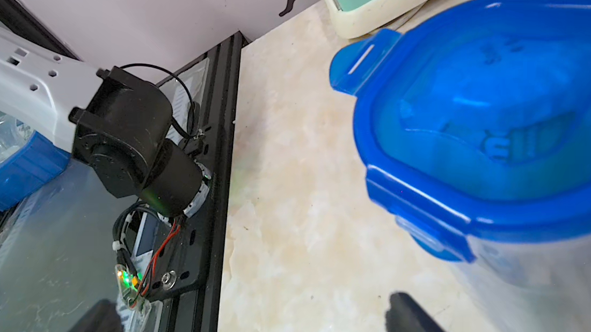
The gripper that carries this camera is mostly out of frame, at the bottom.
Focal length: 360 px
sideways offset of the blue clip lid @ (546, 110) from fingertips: Right 0.079 m.
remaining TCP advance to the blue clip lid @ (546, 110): 0.025 m.
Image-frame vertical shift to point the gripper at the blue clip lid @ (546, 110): Up.
